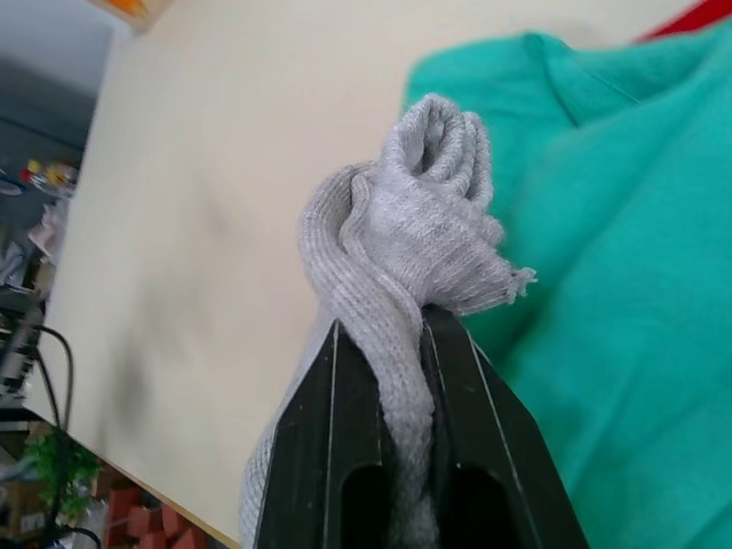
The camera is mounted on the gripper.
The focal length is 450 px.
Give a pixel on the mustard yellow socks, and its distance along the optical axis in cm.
This photo doesn't show any mustard yellow socks.
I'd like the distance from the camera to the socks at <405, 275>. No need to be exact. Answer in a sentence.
That's 8 cm.
